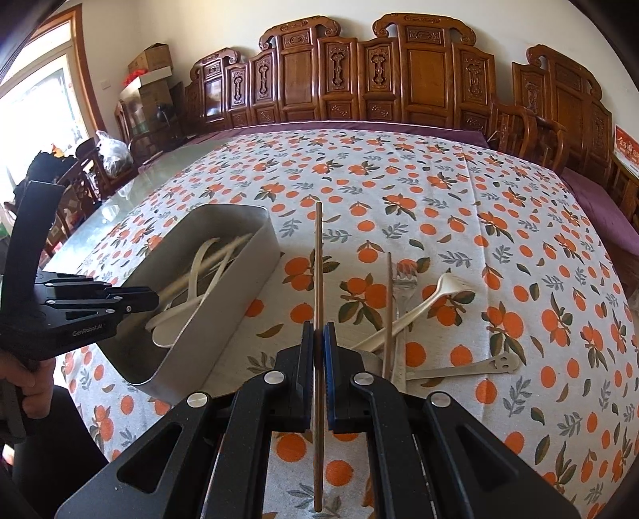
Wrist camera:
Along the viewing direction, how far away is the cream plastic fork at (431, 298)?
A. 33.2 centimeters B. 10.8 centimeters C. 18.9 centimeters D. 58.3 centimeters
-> C.
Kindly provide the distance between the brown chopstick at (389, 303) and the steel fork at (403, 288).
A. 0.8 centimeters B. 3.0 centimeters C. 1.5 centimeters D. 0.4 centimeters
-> B.
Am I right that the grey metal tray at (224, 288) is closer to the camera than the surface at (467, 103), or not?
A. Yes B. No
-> A.
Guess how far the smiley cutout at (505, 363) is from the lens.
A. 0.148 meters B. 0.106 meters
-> A.
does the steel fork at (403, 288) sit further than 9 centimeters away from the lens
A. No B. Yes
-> B.
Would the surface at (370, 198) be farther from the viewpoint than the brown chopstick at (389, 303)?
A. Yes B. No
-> A.
